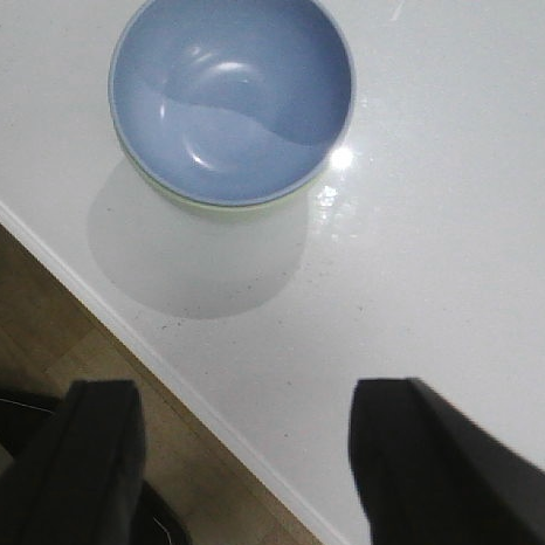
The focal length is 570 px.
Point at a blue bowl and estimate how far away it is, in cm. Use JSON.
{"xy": [230, 90], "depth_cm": 37.4}
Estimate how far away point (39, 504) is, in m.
0.079
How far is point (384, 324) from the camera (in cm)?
35.0
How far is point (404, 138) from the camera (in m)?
0.396
